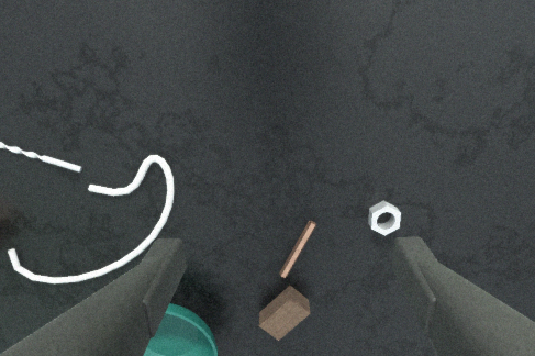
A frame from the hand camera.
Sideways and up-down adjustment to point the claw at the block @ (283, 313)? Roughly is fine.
Translate 4 mm left and 174 mm down.
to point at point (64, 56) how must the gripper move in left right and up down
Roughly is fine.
175 mm left and 54 mm up, roughly.
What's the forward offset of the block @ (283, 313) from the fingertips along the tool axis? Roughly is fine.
Looks like 198 mm.
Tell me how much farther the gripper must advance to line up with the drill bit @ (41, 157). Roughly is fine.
217 mm forward.
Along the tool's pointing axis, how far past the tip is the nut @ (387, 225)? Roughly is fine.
About 219 mm along the axis.
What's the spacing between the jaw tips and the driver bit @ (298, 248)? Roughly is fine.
245 mm in a straight line.
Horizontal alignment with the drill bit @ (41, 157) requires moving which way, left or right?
left
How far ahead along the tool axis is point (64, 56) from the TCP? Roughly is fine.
Around 222 mm to go.
